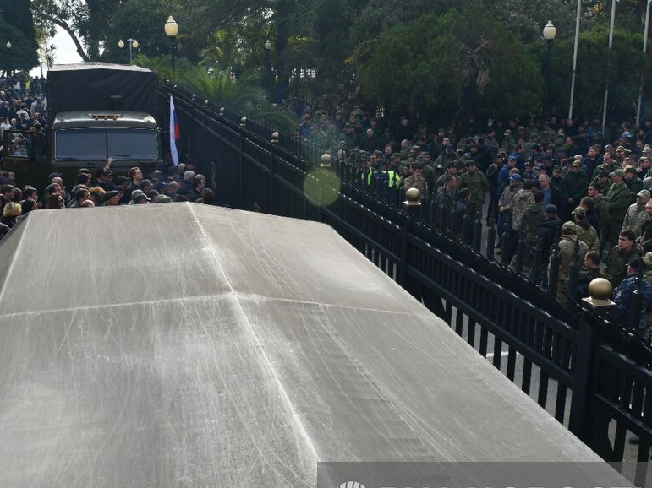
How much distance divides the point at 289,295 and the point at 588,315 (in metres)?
1.49

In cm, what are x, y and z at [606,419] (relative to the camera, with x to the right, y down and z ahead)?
(138, 87, 429)

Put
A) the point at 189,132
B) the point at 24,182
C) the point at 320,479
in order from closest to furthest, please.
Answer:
the point at 320,479 → the point at 24,182 → the point at 189,132

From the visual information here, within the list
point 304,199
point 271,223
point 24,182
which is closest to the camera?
point 271,223

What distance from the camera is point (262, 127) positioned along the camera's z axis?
520 inches

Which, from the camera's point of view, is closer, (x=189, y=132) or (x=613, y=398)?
(x=613, y=398)

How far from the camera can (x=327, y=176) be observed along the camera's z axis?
356 inches

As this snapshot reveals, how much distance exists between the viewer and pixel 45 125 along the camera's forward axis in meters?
23.4

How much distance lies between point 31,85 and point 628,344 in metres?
56.7

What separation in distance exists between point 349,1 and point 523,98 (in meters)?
8.36

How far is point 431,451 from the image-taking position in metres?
2.67

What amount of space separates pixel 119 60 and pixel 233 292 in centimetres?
6205

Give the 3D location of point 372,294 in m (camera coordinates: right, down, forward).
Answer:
(0.25, 0.27, 4.67)

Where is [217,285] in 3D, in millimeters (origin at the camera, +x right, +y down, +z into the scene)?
(-492, 190, 3936)

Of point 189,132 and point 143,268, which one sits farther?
point 189,132

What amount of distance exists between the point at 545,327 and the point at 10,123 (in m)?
28.4

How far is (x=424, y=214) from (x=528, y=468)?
469 centimetres

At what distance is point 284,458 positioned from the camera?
2.46m

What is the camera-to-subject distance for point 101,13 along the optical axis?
69193 millimetres

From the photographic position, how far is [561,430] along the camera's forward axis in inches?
121

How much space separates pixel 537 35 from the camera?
97.2 ft

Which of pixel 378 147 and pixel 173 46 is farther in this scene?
pixel 173 46

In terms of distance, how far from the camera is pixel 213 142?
56.6 ft
